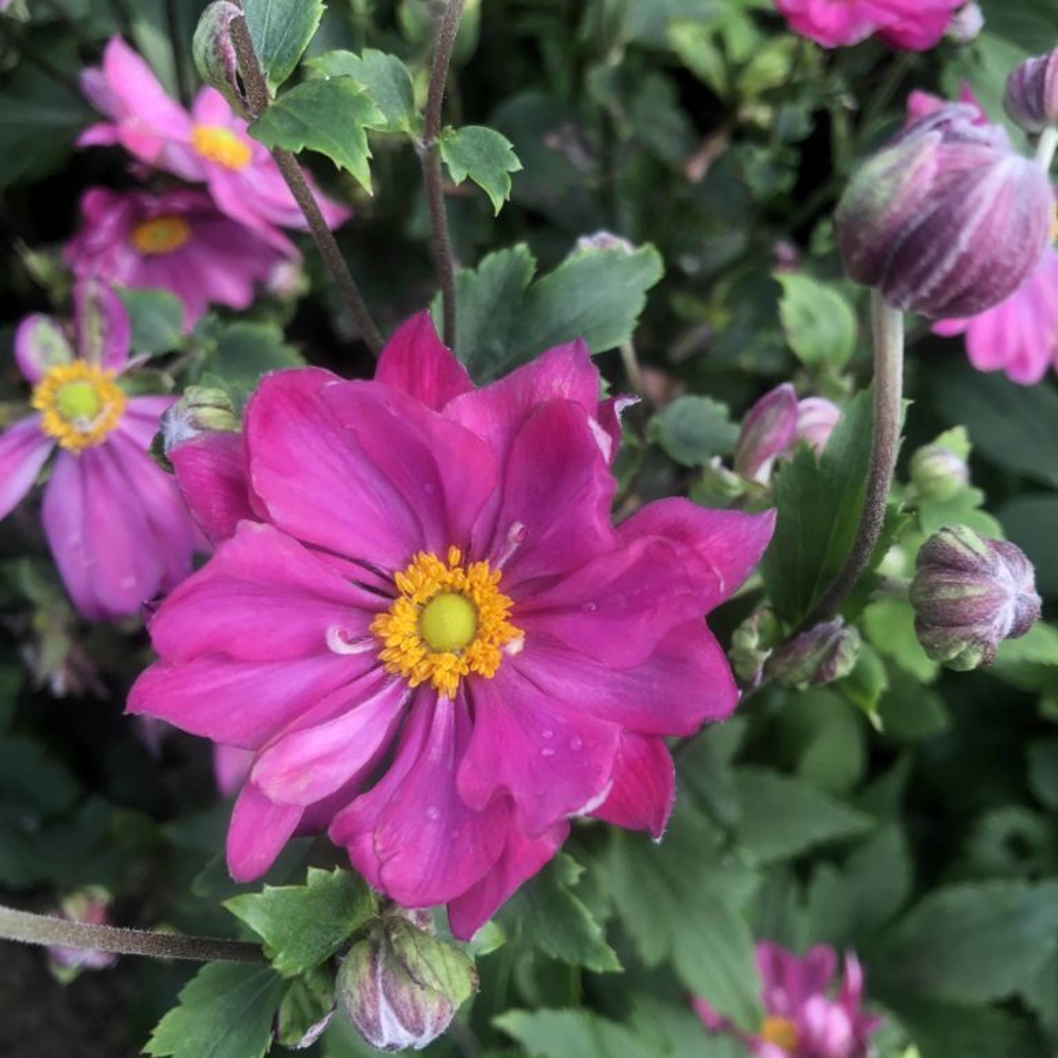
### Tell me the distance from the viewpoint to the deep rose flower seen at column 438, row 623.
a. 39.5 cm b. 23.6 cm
b. 23.6 cm

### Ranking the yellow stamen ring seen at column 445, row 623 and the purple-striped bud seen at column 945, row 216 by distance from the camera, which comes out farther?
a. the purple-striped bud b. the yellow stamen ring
b. the yellow stamen ring

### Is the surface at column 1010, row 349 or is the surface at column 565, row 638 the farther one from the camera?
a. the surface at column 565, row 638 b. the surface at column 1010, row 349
b. the surface at column 1010, row 349

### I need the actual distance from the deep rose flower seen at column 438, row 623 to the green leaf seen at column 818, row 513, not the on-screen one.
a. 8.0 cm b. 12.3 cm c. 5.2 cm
c. 5.2 cm

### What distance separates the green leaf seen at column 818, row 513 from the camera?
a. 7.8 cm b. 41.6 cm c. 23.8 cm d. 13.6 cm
c. 23.8 cm

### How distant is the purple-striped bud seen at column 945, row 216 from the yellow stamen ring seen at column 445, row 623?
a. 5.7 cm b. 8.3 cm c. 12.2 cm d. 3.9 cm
b. 8.3 cm

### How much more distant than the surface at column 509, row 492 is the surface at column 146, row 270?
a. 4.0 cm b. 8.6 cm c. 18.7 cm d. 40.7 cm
b. 8.6 cm

